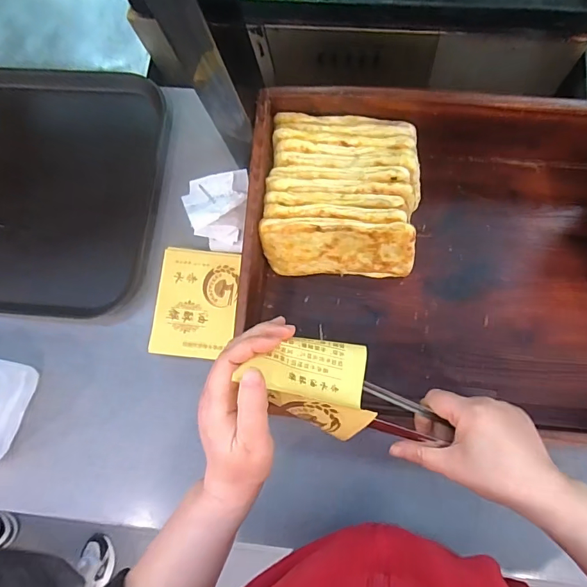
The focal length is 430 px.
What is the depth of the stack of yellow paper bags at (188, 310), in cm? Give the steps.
Edge pixels: (201, 250), (188, 358)
Real size ≈ 14.1 cm
Size in pixels = √((201 - 188)² + (358 - 250)²) = 109 px
Depth = focal length · real size / size in pixels = 430 · 14.1 / 109 = 55.6 cm
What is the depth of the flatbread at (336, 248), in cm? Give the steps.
Edge pixels: (261, 247), (415, 249)
Real size ≈ 18.7 cm
Size in pixels = √((415 - 261)² + (249 - 247)²) = 154 px
Depth = focal length · real size / size in pixels = 430 · 18.7 / 154 = 52.2 cm
